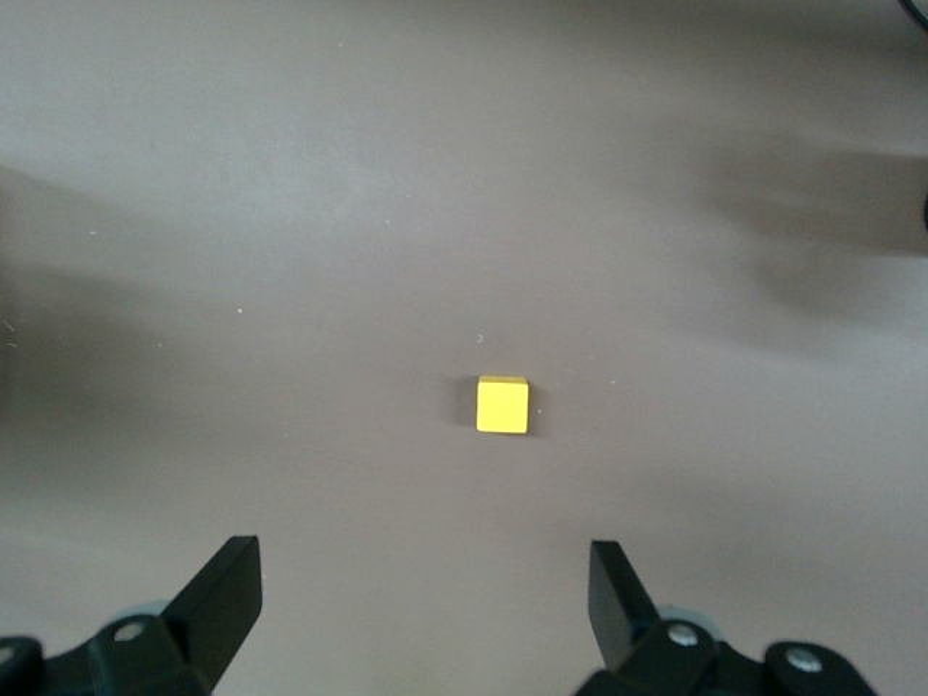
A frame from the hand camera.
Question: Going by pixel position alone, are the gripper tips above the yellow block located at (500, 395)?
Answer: no

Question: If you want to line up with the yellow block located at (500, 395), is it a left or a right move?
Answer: right

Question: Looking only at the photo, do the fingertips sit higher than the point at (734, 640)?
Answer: yes

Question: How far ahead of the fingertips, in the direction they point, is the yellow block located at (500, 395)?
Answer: ~0.406 metres

